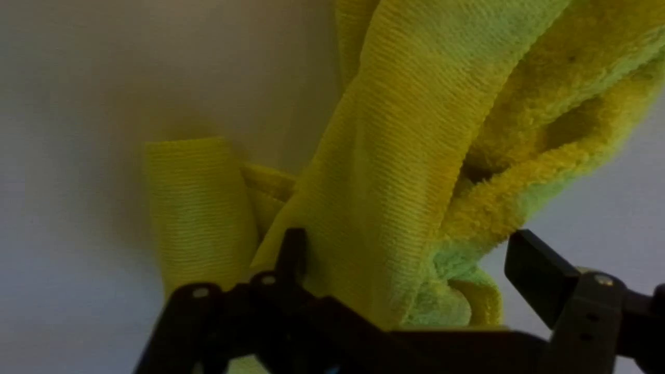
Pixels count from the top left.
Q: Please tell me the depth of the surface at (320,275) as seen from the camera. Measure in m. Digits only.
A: 0.153
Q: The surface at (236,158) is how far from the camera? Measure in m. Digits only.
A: 0.166
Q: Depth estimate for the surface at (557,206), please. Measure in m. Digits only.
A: 0.181
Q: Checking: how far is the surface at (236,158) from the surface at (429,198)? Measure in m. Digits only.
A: 0.086
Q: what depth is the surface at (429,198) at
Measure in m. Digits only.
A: 0.127
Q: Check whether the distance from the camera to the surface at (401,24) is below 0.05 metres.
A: No
